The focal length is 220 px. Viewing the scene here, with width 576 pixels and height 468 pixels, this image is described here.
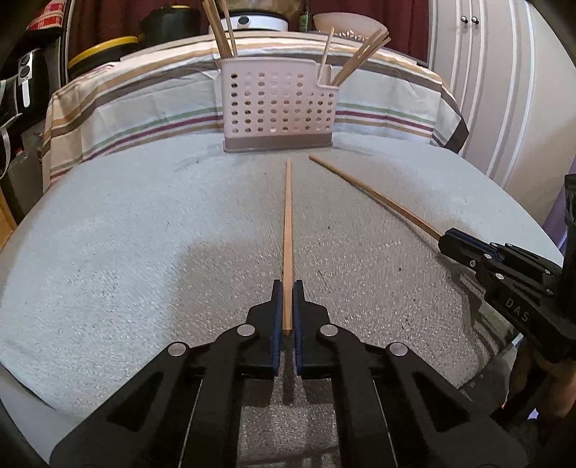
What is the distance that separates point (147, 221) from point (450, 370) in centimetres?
27.6

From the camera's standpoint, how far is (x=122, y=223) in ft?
0.590

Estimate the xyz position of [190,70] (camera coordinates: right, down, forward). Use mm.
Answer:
(-221, -369, 369)

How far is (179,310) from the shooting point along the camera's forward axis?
12.2 cm

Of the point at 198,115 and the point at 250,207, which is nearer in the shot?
the point at 250,207

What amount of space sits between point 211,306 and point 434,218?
236 millimetres

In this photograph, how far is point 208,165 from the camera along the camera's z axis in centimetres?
27.6

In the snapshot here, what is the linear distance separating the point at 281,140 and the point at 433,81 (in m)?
0.525

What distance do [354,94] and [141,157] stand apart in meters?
0.496

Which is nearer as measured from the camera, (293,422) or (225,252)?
(293,422)

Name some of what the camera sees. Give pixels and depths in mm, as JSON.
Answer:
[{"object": "perforated utensil holder", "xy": [277, 104], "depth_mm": 288}, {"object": "desk", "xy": [108, 252], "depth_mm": 150}]

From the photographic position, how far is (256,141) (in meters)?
0.318

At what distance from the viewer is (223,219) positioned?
0.191 meters

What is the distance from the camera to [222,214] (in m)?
0.196

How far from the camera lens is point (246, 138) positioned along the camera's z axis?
0.312 metres

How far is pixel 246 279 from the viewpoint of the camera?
0.475ft

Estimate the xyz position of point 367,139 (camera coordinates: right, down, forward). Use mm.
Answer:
(164, -191, 409)

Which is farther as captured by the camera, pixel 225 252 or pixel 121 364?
pixel 225 252
